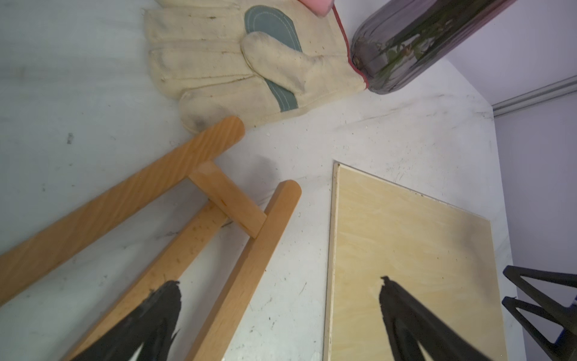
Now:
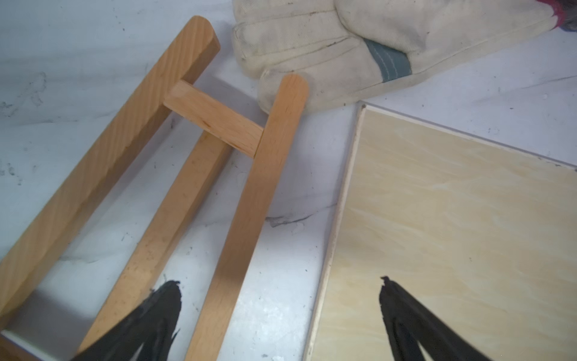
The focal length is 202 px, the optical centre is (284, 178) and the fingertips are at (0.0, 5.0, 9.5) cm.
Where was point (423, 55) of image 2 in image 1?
[303, 96]
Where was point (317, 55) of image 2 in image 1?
[231, 86]
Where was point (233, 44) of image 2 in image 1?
[150, 66]
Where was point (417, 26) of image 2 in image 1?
[298, 76]
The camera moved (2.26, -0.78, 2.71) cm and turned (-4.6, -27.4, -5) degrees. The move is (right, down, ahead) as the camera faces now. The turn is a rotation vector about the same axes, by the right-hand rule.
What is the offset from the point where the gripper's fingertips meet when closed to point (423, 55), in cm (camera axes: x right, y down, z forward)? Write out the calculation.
Same point in image 1: (303, 96)
Lens distortion: small
Corrected for the turn = (303, 96) rotated by (4.6, 27.4, 5) degrees = (428, 65)
Parallax in y = 65 - 55 = 10 px
Pixels from centre = 65 - 178 = -113 px
Depth = (focal length · move down - pixels from centre · move ahead) / parallax = (202 · (-0.78) - (-113) · 2.71) / 10 = (-157.56 - (-306.23)) / 10 = 148.67 / 10 = 14.9 cm
Right of the camera ≈ 10.3 cm
Down from the camera ≈ -8.5 cm
From the fingertips = (right, down, depth) - fingertips = (10.3, -8.5, 14.9) - (0.0, 5.0, 9.5) = (10.3, -13.5, 5.4) cm
Between the fingers? no
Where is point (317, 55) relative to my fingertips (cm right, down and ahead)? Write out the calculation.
Same point in image 1: (231, 86)
Lens distortion: small
Corrected for the turn = (231, 86) rotated by (4.6, 27.4, 5) degrees = (339, 65)
Parallax in x = 339 - 317 = 22 px
Pixels from centre = 339 - 284 = 55 px
Depth = (focal length · move right - pixels from centre · move ahead) / parallax = (202 · 2.26 - 55 · 2.71) / 22 = (456.52 - 149.05) / 22 = 307.47 / 22 = 14.0 cm
Right of the camera ≈ 2.3 cm
Down from the camera ≈ -7.9 cm
From the fingertips = (right, down, depth) - fingertips = (2.3, -7.9, 14.0) - (0.0, 5.0, 9.5) = (2.3, -12.9, 4.5) cm
Between the fingers? no
